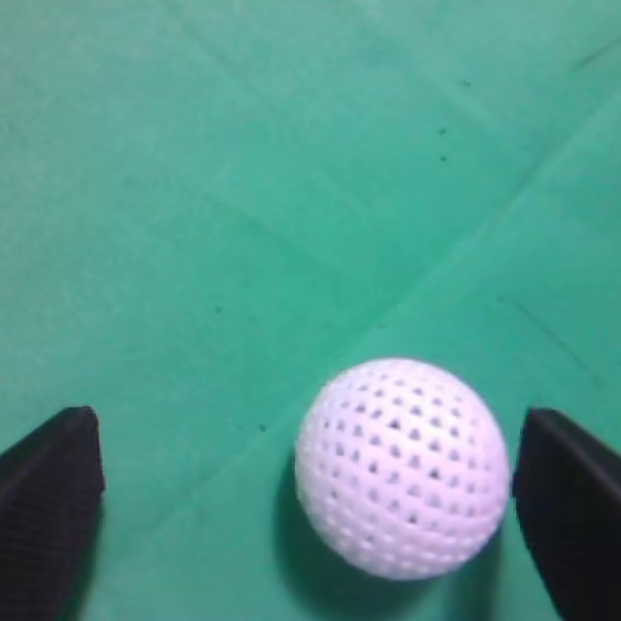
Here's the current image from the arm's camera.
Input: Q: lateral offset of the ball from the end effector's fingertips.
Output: right: 1.5cm
